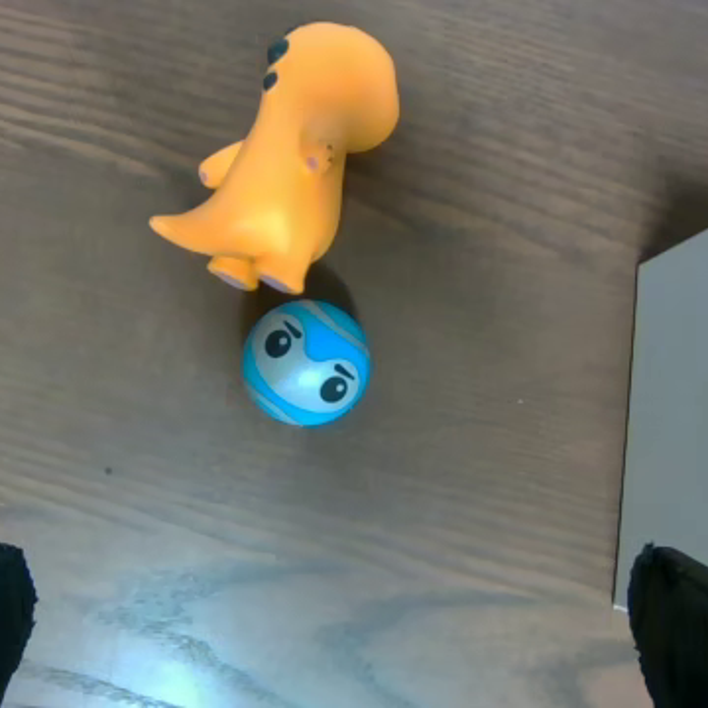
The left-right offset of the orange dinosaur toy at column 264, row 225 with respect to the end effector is 26 mm to the left.
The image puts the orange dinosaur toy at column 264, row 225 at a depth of 282 mm.
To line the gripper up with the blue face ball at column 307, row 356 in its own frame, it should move 6 mm to the left and 48 mm down.
